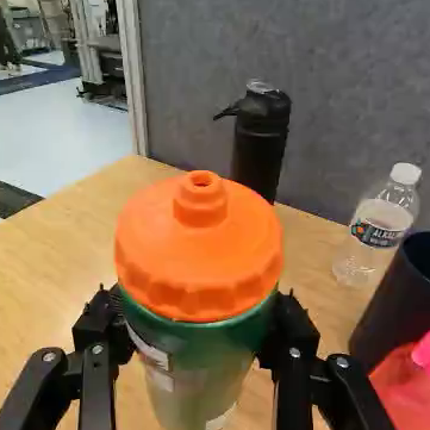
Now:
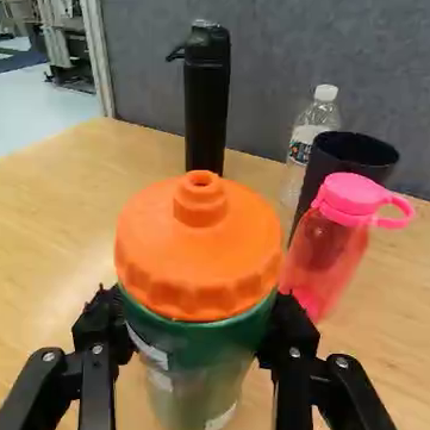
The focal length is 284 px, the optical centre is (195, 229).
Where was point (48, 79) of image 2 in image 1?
[79, 94]
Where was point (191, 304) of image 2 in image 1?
moved
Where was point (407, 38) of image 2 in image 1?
out of view
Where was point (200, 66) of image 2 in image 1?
[255, 134]
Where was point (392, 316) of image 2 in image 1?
out of view
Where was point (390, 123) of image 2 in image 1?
out of view
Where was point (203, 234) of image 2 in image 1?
moved
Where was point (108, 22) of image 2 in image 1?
[148, 63]
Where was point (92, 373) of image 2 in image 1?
on the gripper
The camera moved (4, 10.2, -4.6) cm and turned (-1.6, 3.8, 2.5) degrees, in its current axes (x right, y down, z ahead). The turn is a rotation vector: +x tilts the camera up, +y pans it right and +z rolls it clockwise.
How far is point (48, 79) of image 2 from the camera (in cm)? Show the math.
Same point in image 1: (79, 94)
Lens distortion: small
Corrected for the turn = (79, 94) rotated by (1.6, -3.8, -2.5) degrees = (48, 86)
Shift in y = 86 - 79 = 7 px, too small to triangulate
Depth by eye ≈ 332.6 cm
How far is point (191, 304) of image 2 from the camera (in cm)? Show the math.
Same point in image 1: it moved, so can't triangulate
Depth by eye ≈ 9.2 cm
